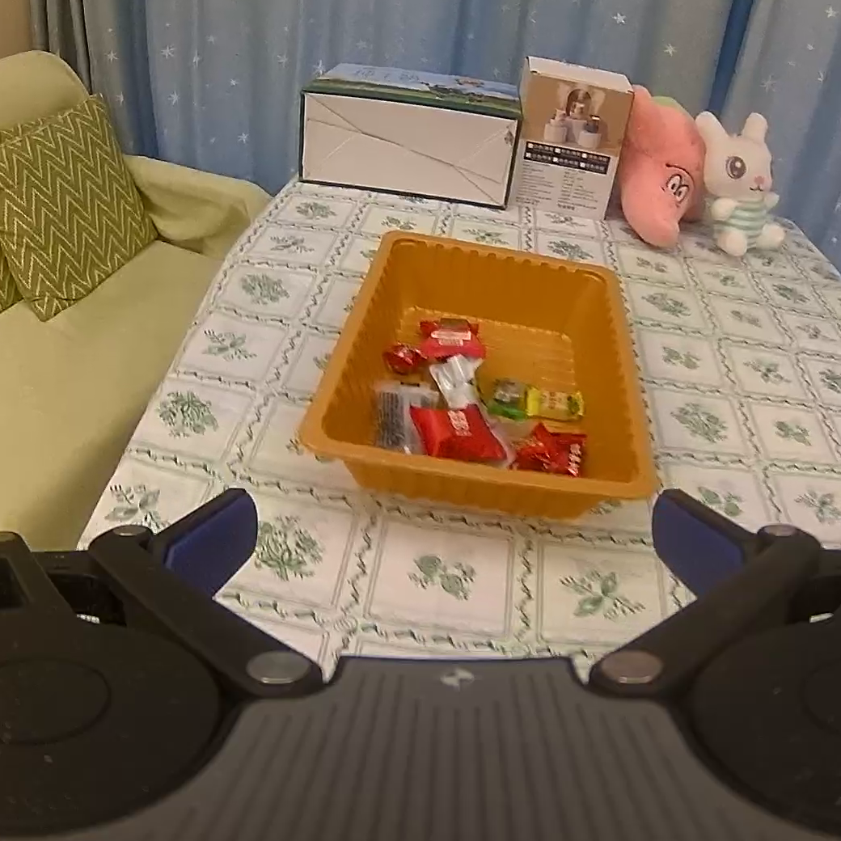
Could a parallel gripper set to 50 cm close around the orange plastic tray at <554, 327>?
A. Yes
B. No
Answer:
A.
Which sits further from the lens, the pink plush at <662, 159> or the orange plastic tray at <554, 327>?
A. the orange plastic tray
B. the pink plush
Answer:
B.
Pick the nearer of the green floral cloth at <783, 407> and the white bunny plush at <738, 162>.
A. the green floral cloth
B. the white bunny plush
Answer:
A.
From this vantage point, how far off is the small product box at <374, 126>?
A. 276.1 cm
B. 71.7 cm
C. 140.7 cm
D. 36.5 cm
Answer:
B.
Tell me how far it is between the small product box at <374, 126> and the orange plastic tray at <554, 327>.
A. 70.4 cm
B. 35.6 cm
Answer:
B.
